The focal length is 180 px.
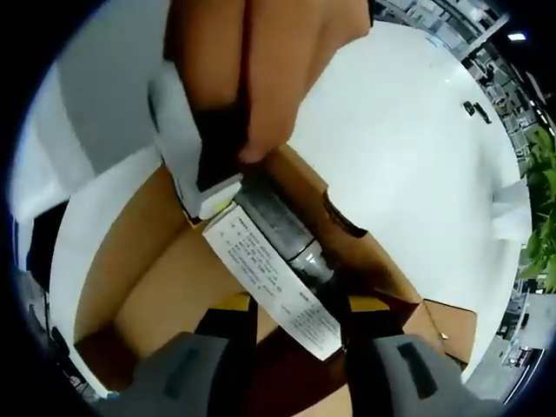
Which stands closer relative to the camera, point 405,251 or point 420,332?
point 420,332

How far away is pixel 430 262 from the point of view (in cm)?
18.6

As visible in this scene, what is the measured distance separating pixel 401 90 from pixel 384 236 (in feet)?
0.857

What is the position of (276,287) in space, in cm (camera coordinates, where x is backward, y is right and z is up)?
(-9.4, -0.8, -4.1)

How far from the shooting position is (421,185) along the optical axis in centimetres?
19.8

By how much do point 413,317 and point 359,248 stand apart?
60 mm

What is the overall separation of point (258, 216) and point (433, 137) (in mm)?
305

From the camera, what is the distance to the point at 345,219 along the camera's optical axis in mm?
90

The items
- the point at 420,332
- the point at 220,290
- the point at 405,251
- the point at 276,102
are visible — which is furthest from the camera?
the point at 405,251

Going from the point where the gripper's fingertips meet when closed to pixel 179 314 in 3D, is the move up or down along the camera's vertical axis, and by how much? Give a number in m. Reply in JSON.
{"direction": "down", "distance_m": 0.047}

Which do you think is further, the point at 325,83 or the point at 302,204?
the point at 325,83

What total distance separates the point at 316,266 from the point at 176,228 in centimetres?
12.6

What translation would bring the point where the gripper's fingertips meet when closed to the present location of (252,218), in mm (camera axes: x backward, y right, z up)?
(-6, -40, 51)

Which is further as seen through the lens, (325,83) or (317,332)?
(325,83)

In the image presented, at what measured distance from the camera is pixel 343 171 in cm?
18.4

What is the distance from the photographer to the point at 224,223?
9.6 cm

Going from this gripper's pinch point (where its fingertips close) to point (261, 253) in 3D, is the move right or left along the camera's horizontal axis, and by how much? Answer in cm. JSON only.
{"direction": "left", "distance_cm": 2.7}

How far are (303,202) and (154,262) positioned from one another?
0.160 metres

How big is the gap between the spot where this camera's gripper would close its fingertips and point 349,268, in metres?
0.036

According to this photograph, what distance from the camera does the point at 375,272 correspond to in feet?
0.324

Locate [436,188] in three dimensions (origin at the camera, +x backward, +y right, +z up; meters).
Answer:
(-0.203, 0.211, 0.035)

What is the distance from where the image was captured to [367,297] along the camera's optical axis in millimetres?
95

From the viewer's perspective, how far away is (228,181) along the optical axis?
0.069 meters

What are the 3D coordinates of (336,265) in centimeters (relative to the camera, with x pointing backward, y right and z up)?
(-14.5, 3.8, -4.4)

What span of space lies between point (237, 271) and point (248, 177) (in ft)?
0.236

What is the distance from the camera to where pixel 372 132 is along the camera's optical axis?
0.197m

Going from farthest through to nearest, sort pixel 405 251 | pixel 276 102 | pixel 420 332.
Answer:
pixel 405 251, pixel 420 332, pixel 276 102
